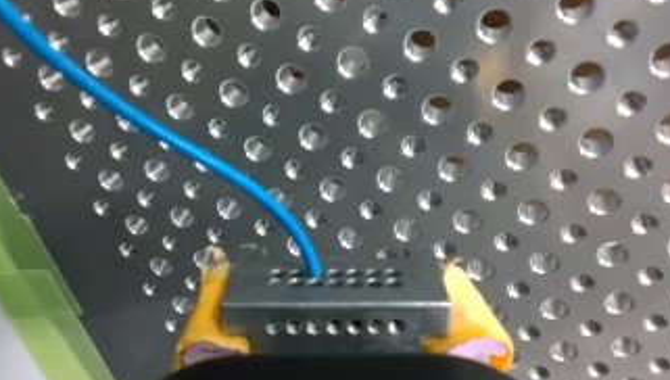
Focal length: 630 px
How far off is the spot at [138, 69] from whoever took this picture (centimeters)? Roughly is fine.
20 cm

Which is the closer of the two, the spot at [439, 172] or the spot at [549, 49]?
the spot at [549, 49]

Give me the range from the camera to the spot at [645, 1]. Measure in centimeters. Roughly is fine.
16 cm

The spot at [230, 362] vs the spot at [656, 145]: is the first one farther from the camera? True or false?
false

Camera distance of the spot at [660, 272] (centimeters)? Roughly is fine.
20 cm

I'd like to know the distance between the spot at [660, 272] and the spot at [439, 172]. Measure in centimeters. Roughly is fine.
8 cm

